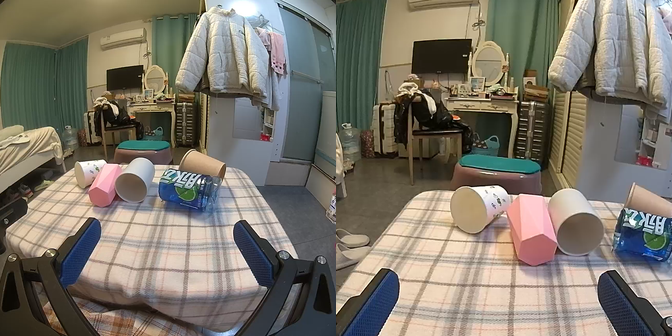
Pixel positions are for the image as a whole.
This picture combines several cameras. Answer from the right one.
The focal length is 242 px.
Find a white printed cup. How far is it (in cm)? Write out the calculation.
Location: (479, 207)
Endpoints: (480, 186), (482, 230)
Size in the image = √((482 − 480)² + (230 − 186)²) = 44 px
Real size ≈ 6.5 cm
Depth = focal length × real size / size in the image = 242 × 6.5 / 44 = 35.8 cm
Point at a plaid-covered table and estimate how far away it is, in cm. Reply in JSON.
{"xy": [491, 311], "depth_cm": 23.0}
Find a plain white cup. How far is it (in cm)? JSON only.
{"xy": [575, 222], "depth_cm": 30.7}
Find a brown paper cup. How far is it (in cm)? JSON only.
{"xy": [648, 201], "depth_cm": 34.9}
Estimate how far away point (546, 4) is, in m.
2.032
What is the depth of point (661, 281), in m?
0.267
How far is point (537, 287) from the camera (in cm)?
26.6
